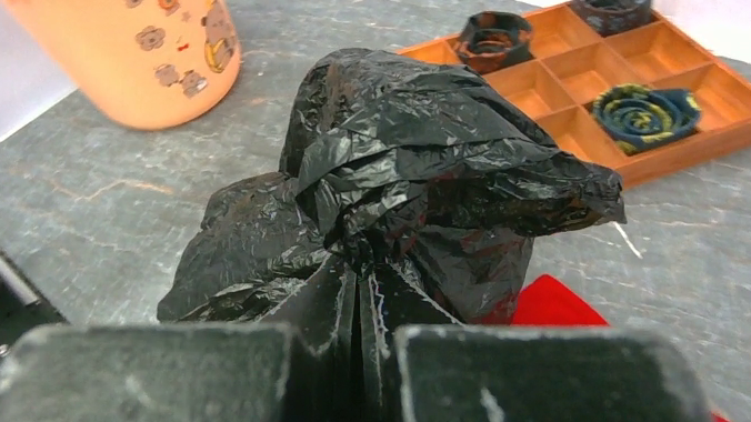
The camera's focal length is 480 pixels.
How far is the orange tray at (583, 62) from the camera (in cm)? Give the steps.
Actual size ≈ 27.6 cm
Opposite edges: (523, 15), (713, 158)
Size in the image = √((713 − 523)² + (158 − 15)²) = 238 px
Distance from the camera = focal length × actual size ÷ size in the image = 480 × 27.6 ÷ 238 = 55.7 cm
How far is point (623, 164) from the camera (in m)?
0.455
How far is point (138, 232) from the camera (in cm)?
53.4
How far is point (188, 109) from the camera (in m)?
0.617
